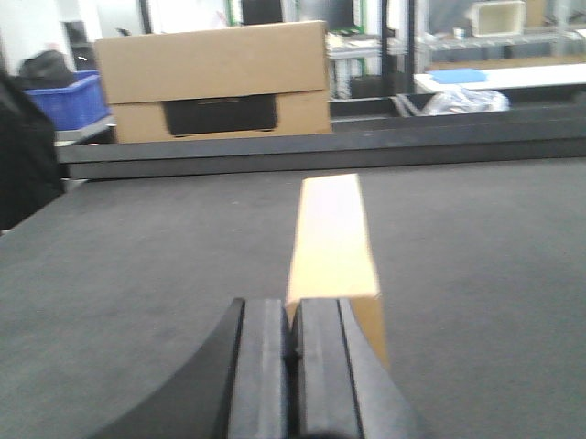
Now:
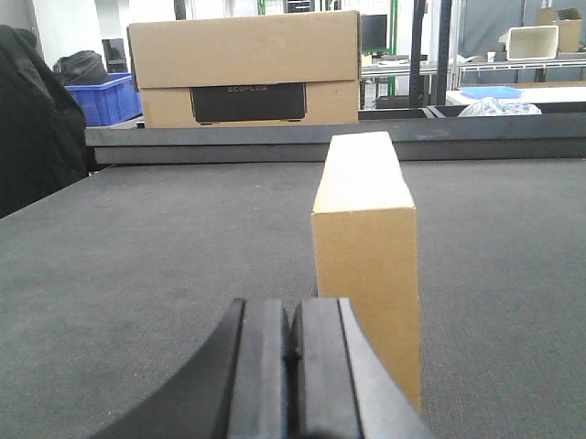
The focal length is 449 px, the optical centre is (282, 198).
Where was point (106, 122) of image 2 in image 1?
[76, 123]
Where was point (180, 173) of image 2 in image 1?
[158, 188]
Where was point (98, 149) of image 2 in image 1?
[72, 165]
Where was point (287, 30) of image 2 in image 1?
[257, 43]
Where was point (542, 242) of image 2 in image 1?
[503, 259]
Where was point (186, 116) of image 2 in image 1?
[159, 129]
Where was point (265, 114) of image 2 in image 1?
[238, 125]
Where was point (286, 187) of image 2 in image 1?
[263, 203]
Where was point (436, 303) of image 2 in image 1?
[407, 332]
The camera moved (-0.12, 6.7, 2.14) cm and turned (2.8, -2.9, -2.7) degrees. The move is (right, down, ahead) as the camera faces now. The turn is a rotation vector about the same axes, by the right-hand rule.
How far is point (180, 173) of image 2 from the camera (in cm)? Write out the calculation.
In image 1: (158, 188)
Lens distortion: small
Without the rotation = (158, 188) rotated by (-2.8, 2.9, 2.7) degrees = (182, 205)
Disparity in y = 205 - 173 = 32 px
Pixels from centre = 205 - 198 = 7 px
Depth = (focal length * move down - pixels from centre * move ahead) / disparity = (449 * 6.7 - 7 * 2.14) / 32 = (3008.3 - 14.98) / 32 = 2993.32 / 32 = 93.5 cm
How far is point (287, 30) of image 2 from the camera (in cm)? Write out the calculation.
In image 1: (257, 43)
Lens distortion: small
Without the rotation = (257, 43) rotated by (-2.8, 2.9, 2.7) degrees = (287, 67)
Disparity in y = 67 - 30 = 37 px
Pixels from centre = 67 - 198 = -131 px
Depth = (focal length * move down - pixels from centre * move ahead) / disparity = (449 * 6.7 - (-131) * 2.14) / 37 = (3008.3 - (-280.34)) / 37 = 3288.64 / 37 = 88.9 cm
